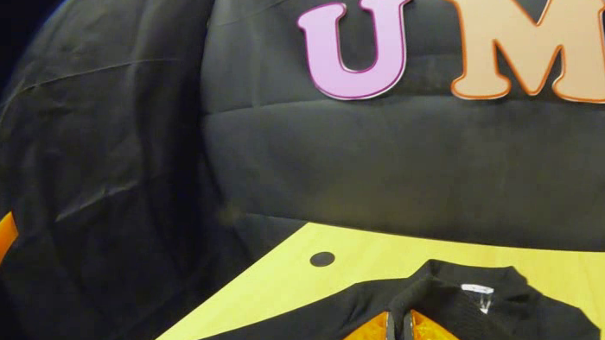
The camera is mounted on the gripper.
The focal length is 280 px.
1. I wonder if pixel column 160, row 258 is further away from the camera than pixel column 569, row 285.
yes
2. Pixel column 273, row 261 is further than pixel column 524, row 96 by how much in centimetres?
It's 18.6cm deeper.
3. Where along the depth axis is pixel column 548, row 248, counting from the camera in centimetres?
Roughly 42.6cm from the viewpoint.
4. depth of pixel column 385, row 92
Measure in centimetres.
About 59.6cm from the camera.
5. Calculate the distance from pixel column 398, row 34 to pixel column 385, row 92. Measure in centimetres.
15.8cm or so.
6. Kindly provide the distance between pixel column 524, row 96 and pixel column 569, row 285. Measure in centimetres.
41.6cm or so.
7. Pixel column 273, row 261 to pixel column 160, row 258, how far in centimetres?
My estimate is 60.8cm.
